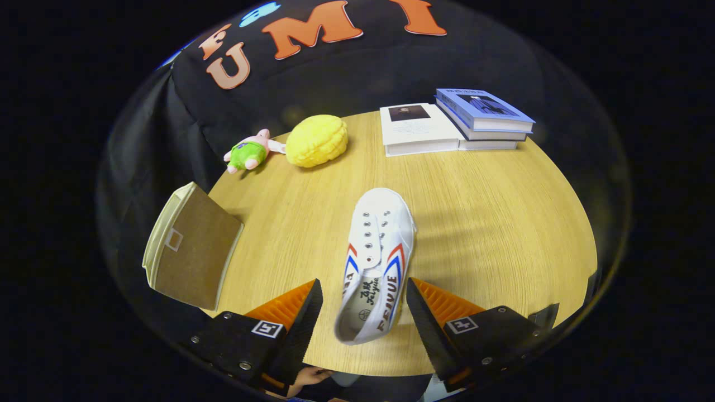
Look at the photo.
Taking depth into account, the surface at 220,132 and the light wood-grain worktop at pixel 492,211 are 126.3cm apart.
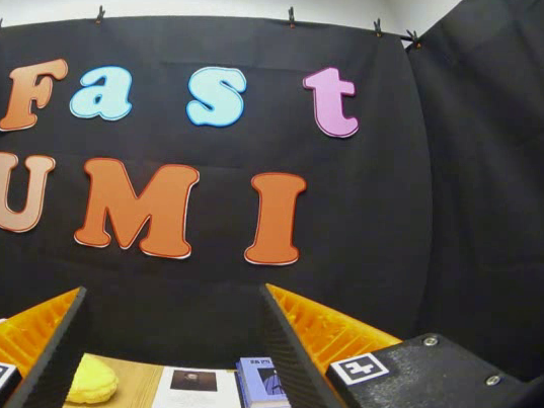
Taking depth into account, the surface at 345,102 and the surface at 186,76 are 59.9cm apart.
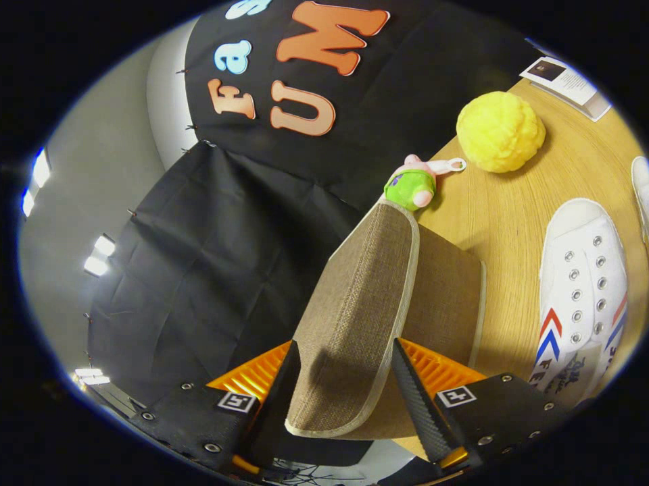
Taking depth into account, the yellow fuzzy ball at pixel 499,131 and the box lid at pixel 354,324 are 31.3cm apart.
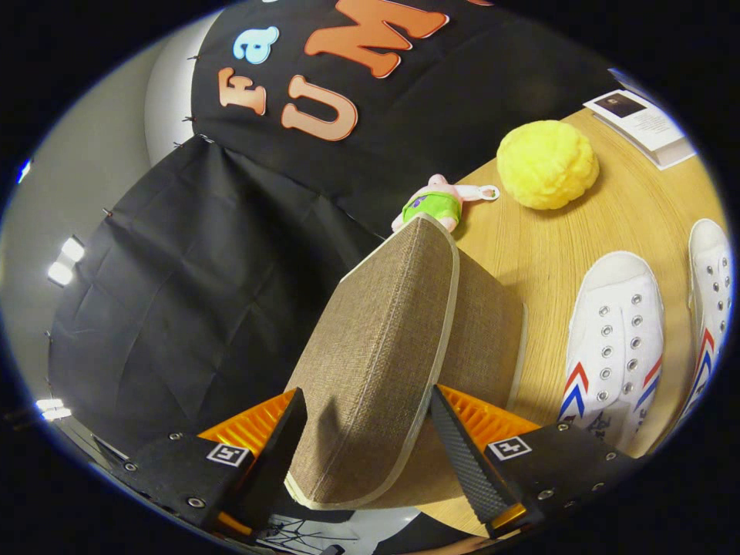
Taking depth into account, the surface at 201,333 and the fluffy yellow ball at pixel 546,165 are 116.2cm apart.
